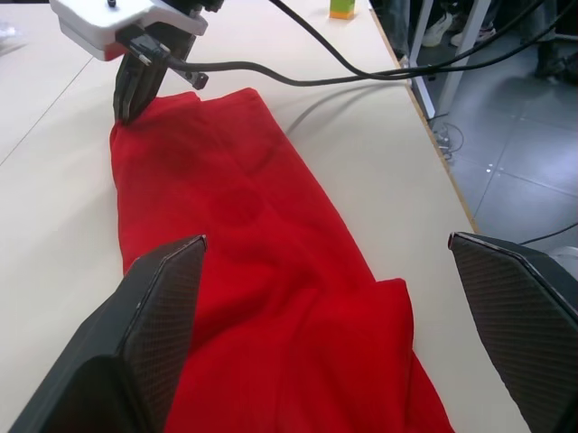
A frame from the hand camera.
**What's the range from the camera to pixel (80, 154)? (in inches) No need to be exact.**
Approximately 13 in.

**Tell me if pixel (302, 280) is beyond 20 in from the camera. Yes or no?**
no

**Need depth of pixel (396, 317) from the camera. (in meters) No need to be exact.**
About 0.20 m.

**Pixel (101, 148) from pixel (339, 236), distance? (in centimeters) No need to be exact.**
Best guess: 25 cm.

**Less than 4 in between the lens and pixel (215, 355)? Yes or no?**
no

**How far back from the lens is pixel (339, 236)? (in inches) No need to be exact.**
Roughly 10 in.

